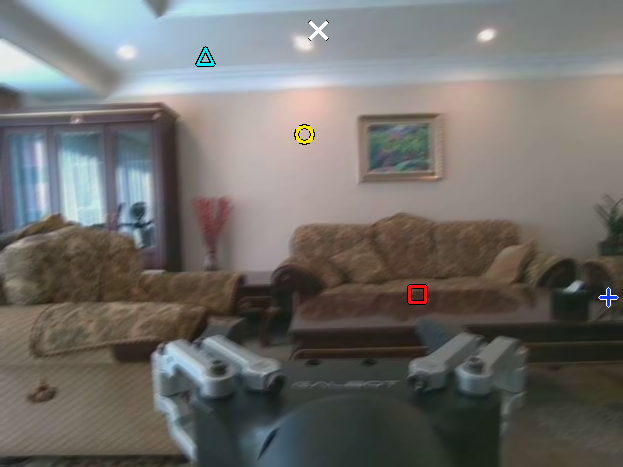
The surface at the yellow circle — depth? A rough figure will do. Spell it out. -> three hundred seventy-nine centimetres
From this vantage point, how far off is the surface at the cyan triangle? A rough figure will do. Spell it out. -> three hundred fifty-one centimetres
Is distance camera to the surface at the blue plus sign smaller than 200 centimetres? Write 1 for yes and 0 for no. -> 0
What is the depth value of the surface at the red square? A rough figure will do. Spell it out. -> two hundred forty-eight centimetres
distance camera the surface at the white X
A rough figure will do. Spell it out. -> three hundred nine centimetres
